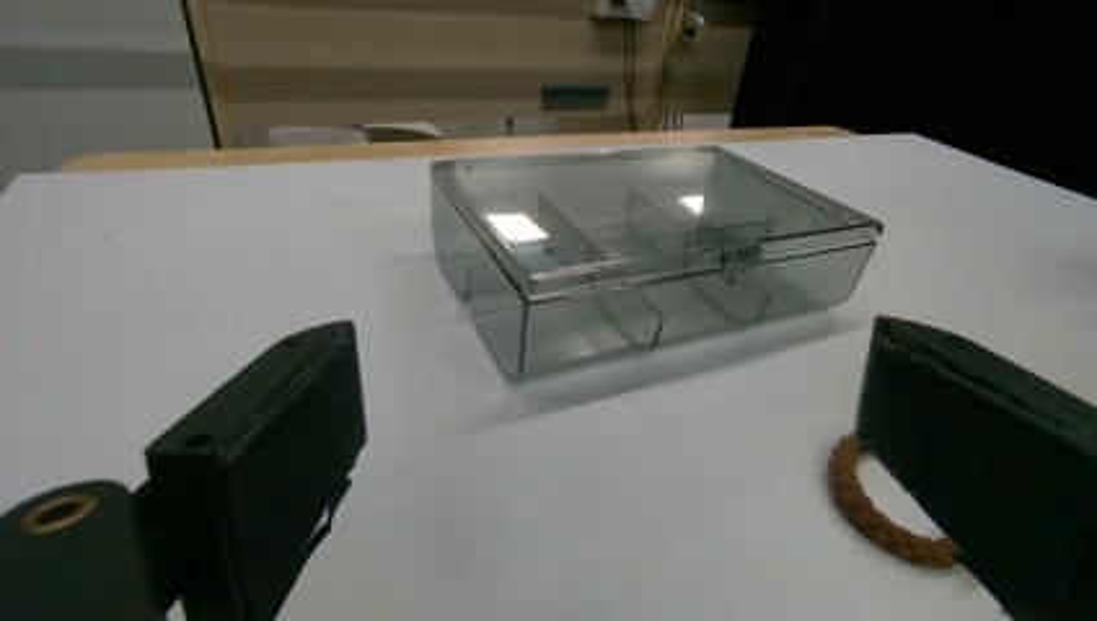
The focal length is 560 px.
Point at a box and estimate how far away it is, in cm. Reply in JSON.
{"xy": [583, 275], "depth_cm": 20.3}
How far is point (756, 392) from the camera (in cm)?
23.2
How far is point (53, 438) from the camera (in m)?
0.175
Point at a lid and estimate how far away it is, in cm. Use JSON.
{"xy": [679, 205], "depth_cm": 34.0}
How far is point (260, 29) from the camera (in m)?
1.176
